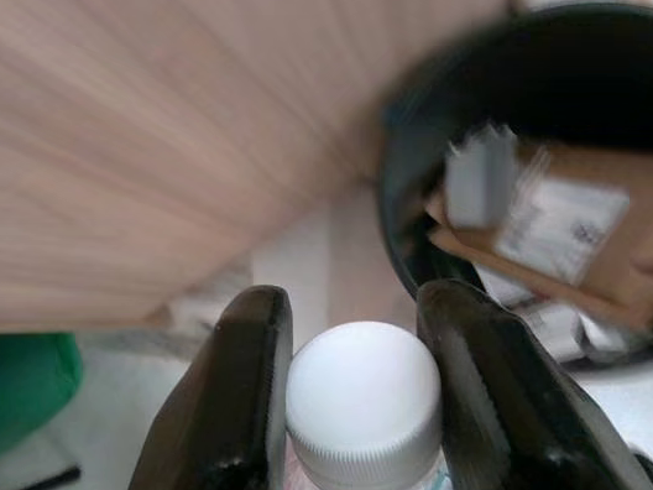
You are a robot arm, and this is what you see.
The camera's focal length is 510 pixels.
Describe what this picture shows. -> Two dark gripper fingers sit on either side of a round white ribbed cap, with a dark round bin holding cardboard and other packaging, a wood-grain surface and something green in the background.
Given the spot at pixel x=626, y=293 and the spot at pixel x=469, y=316, return the one farther from the camera. -> The spot at pixel x=626, y=293
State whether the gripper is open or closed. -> The gripper is partly open, with its fingers on either side of a round white cap.
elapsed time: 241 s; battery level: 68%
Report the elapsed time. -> 241 s
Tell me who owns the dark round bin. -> I can't tell who owns the bin from the photo.
